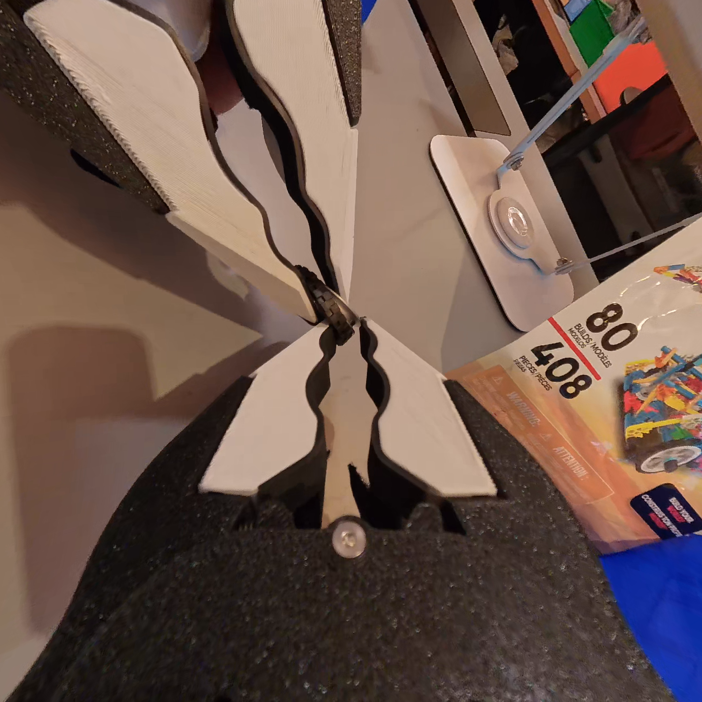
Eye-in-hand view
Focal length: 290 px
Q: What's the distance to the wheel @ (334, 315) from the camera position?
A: 4.8 inches
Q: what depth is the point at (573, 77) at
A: 45.7 inches
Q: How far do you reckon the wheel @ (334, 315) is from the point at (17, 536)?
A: 5.7 inches
